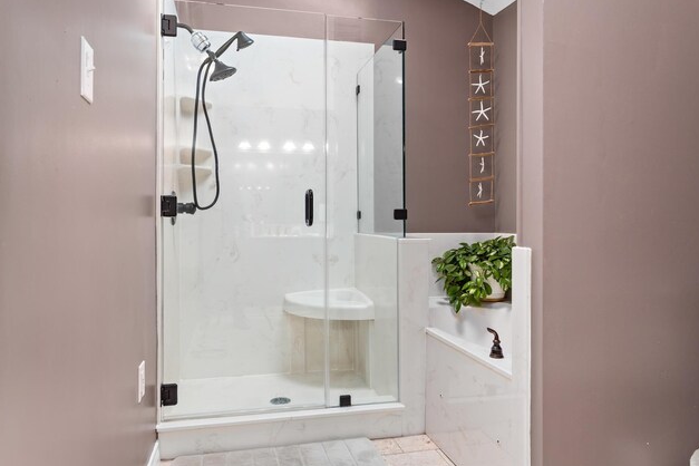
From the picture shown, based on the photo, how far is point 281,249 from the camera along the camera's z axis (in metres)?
2.63

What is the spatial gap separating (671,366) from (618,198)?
59 centimetres

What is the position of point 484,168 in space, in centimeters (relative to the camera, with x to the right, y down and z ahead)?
(91, -43, 336)

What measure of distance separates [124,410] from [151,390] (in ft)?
1.85

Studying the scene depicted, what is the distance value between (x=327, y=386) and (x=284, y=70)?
5.39 ft

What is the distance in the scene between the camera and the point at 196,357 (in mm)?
2473

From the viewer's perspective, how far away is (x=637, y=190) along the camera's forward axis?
1.60m

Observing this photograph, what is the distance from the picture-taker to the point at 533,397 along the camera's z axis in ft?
5.15

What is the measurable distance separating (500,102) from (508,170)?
47 cm

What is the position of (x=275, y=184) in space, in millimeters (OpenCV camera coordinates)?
(-385, -254, 2597)

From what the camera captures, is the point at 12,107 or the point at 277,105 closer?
the point at 12,107

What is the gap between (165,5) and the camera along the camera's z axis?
2303 mm

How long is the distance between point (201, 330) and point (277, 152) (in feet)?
3.26

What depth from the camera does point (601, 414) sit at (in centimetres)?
158

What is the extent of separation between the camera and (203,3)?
244cm

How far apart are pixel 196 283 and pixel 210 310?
153 millimetres

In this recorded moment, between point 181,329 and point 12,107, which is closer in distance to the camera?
point 12,107

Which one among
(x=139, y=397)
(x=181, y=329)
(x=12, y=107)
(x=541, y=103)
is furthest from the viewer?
(x=181, y=329)

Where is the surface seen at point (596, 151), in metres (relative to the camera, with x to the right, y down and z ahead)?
(0.78, -0.26, 1.56)

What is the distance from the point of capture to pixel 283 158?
8.57 feet

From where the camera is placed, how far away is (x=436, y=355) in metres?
2.39

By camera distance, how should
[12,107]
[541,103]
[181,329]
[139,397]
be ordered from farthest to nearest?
[181,329] > [139,397] > [541,103] > [12,107]

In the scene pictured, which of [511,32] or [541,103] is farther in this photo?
[511,32]
